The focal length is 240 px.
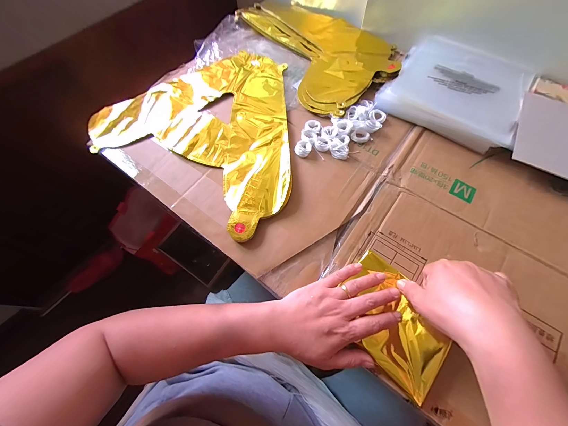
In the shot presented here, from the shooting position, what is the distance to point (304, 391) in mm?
413

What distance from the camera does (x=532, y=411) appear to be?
0.17m

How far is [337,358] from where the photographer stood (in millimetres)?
273

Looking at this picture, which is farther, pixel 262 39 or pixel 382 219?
pixel 262 39

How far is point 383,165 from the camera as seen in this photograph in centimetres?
39.8

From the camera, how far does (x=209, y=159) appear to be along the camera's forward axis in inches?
15.99

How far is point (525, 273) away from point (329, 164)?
0.30 meters

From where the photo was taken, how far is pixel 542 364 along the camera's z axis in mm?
174

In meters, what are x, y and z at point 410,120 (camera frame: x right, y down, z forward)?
(0.232, -0.169, 0.437)

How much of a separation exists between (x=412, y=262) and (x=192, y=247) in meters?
1.13

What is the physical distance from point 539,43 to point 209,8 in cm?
90.8

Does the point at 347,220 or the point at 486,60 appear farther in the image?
the point at 486,60

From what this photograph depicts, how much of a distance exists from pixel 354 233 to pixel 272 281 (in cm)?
13.7

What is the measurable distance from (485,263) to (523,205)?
0.13m

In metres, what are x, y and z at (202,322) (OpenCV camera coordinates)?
(-0.093, 0.125, 0.272)

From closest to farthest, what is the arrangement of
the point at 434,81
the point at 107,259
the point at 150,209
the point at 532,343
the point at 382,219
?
the point at 532,343 < the point at 382,219 < the point at 434,81 < the point at 150,209 < the point at 107,259

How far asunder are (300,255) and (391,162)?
223 millimetres

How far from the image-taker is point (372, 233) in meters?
0.35

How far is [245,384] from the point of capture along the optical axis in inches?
14.01

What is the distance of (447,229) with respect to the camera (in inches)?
13.62

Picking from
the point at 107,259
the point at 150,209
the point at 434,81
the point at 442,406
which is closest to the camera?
the point at 442,406

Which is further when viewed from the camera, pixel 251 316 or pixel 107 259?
pixel 107 259

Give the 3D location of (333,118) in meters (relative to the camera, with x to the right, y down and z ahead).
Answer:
(0.090, -0.173, 0.437)
